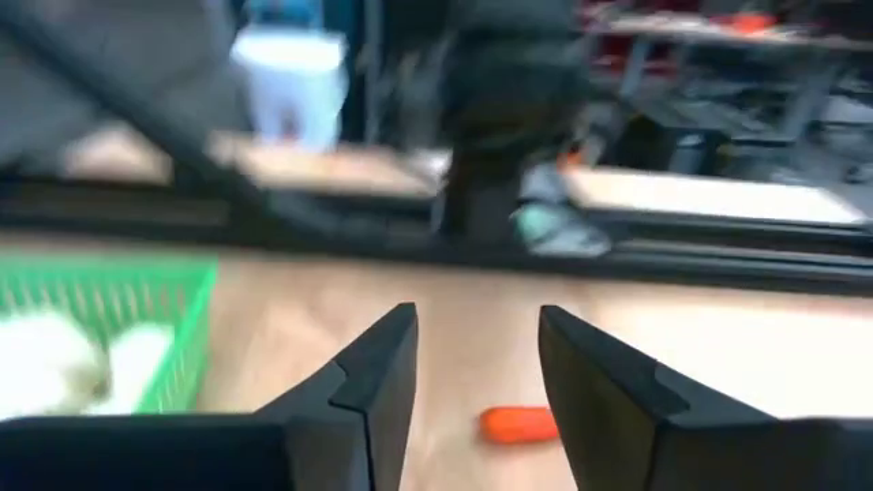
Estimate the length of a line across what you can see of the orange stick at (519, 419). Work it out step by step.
Physical size ≈ 1.6 cm
Endpoints: (519, 407), (519, 442)
Size in the image = 442 - 407 = 35 px
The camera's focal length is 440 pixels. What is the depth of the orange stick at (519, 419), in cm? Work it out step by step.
Distance = focal length × physical size / size in the image = 440 × 1.6 / 35 = 20.1 cm
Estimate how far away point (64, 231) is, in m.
0.31
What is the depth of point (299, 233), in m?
0.30
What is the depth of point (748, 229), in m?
0.36
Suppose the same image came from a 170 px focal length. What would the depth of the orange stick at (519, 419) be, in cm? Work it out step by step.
Distance = focal length × physical size / size in the image = 170 × 1.6 / 35 = 7.8 cm
